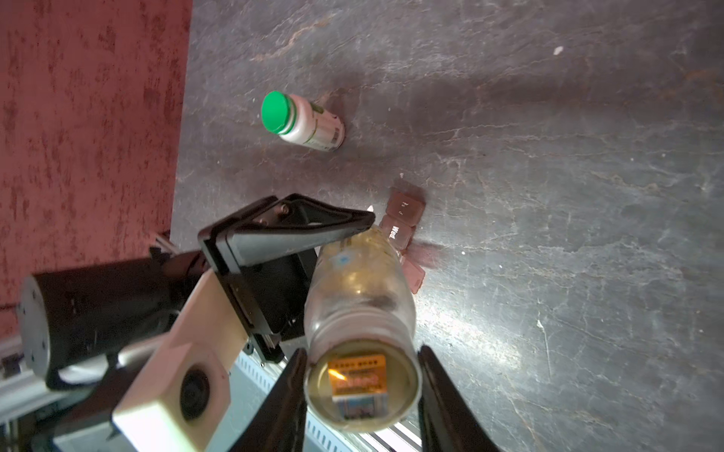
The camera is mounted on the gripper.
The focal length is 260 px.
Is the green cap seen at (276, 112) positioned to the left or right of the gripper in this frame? left
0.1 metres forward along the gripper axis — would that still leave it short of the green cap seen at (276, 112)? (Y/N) Y
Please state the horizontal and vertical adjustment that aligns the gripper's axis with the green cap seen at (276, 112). 0.083 metres left, then 0.061 metres up
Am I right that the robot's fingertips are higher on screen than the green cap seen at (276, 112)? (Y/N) N
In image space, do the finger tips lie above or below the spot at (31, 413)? above
